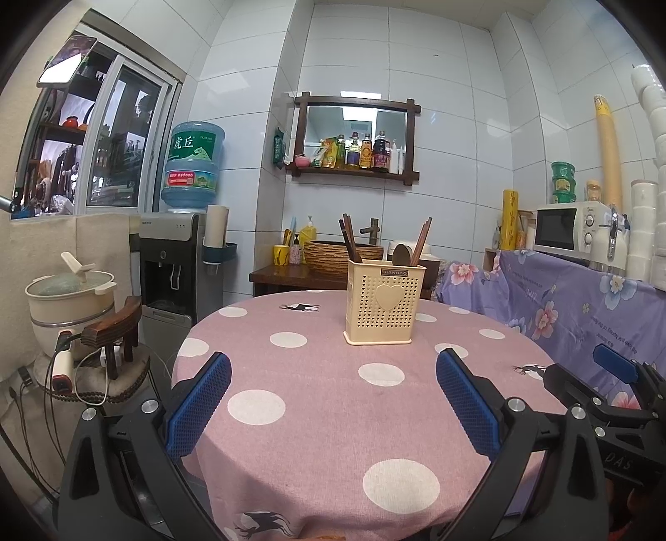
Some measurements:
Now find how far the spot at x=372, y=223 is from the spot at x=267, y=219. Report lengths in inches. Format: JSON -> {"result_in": 22.2}
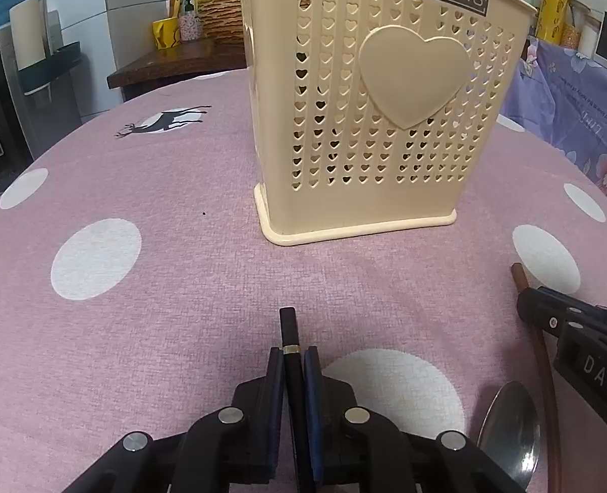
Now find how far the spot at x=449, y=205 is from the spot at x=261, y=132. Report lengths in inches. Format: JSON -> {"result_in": 5.0}
